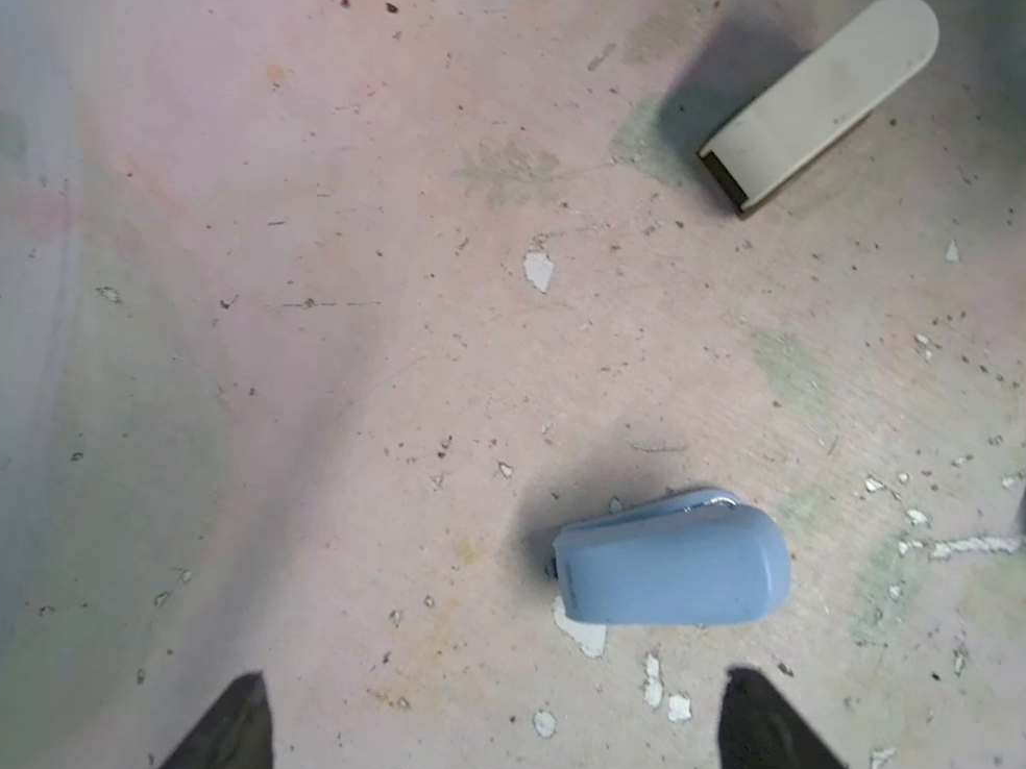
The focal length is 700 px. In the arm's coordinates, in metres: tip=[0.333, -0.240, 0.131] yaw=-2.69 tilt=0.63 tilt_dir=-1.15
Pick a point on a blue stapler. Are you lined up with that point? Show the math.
Blue stapler: at (687, 559)
Going straight down, the gripper lands at: (474, 543)
Offset right in the image ≈ 0.053 m
Offset up in the image ≈ 0.002 m
Image right, in the arm's axes = (cos(yaw), sin(yaw)) = (cos(-2.69), sin(-2.69)) = (-0.900, -0.436)
Image up, in the arm's axes = (-sin(yaw), cos(yaw)) = (0.436, -0.900)
Move = offset right * image right + offset up * image up = 0.053 * (-0.900, -0.436) + 0.002 * (0.436, -0.900) = (-0.047, -0.025) m
New position = tip + move = (0.333, -0.240) + (-0.047, -0.025) = (0.286, -0.265) m
Length of the move = sqrt((-0.047)^2 + (-0.025)^2) = 0.053 m
Lined up (within 0.02 m)? 0.053 >= 0.02, so no
